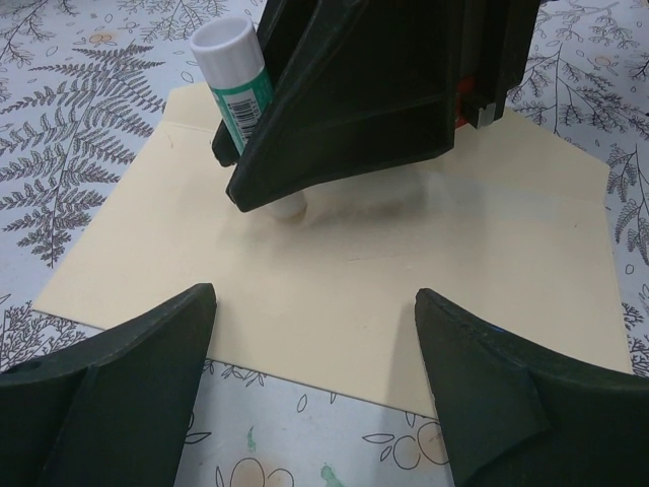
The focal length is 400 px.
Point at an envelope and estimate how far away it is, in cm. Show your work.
Location: (497, 225)
Edges: (86, 229), (614, 276)
Size in the image = sqrt((614 - 86)**2 + (276 - 229)**2) = 530 px
Physical size ~ 22.4 cm
Depth = focal length * physical size / size in the image = 400 * 22.4 / 530 = 16.9 cm
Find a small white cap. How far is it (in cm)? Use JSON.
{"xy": [226, 50], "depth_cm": 11.1}
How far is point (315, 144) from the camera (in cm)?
13.8
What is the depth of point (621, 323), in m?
0.151
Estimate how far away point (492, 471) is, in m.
0.084
